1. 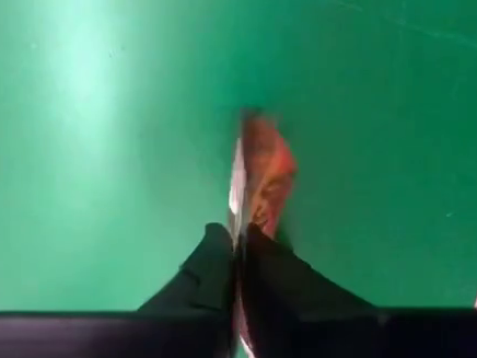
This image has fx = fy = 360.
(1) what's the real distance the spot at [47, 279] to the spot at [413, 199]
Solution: about 228 mm
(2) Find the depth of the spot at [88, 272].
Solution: about 212 mm
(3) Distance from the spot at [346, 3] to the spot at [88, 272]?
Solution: about 206 mm
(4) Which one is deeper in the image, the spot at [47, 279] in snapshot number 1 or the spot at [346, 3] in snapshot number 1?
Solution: the spot at [47, 279] in snapshot number 1
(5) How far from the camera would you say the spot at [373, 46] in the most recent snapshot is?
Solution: about 186 mm
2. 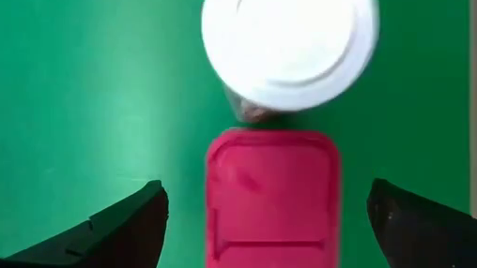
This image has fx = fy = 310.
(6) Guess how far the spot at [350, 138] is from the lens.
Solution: about 188 mm
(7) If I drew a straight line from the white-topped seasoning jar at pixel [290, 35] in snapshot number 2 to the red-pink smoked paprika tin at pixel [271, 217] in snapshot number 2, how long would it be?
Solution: about 59 mm
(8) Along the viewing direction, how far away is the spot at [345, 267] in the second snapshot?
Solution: about 193 mm
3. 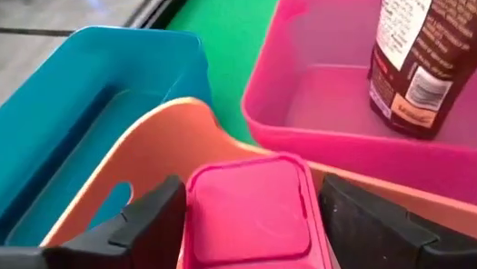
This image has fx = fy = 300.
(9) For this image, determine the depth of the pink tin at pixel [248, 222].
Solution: about 99 mm
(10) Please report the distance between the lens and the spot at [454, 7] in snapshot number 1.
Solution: about 184 mm
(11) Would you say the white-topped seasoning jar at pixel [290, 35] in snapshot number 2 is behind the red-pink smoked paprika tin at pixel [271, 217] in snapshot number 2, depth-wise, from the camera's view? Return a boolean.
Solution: false
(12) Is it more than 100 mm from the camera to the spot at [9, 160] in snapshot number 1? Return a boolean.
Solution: true
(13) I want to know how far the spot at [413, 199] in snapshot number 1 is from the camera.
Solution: about 220 mm
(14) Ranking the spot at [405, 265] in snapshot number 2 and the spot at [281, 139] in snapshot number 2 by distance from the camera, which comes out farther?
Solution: the spot at [281, 139] in snapshot number 2
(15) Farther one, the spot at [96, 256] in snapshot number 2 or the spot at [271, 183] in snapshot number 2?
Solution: the spot at [271, 183] in snapshot number 2
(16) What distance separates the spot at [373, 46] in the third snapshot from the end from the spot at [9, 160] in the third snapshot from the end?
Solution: about 200 mm
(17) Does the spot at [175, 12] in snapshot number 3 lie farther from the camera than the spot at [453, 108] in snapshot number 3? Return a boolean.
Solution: true
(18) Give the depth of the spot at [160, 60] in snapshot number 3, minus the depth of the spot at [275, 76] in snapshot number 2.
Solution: 155 mm
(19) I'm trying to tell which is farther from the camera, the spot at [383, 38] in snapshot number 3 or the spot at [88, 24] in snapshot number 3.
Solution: the spot at [88, 24] in snapshot number 3
